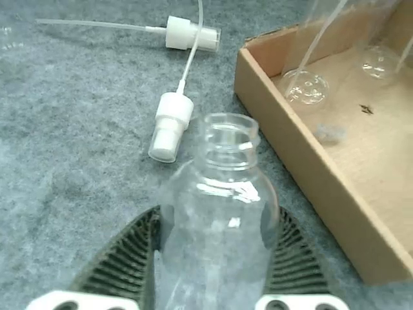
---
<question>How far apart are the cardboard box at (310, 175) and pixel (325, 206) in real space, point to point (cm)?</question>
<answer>1.9 cm</answer>
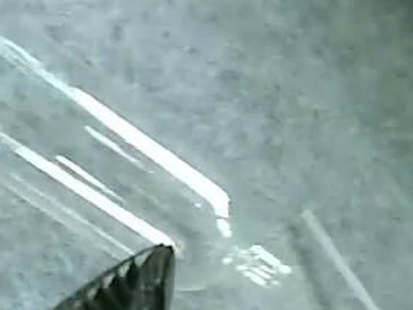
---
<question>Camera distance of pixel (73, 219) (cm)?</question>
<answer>20.6 cm</answer>
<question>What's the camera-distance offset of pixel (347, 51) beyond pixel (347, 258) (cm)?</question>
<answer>3.9 cm</answer>
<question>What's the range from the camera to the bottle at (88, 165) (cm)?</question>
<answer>21.5 cm</answer>
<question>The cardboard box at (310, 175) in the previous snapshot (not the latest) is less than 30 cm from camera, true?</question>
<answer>Yes</answer>
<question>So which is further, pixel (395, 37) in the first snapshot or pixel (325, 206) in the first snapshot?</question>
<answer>Pixel (395, 37) in the first snapshot</answer>
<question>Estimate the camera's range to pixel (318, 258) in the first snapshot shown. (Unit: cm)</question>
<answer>9.2 cm</answer>
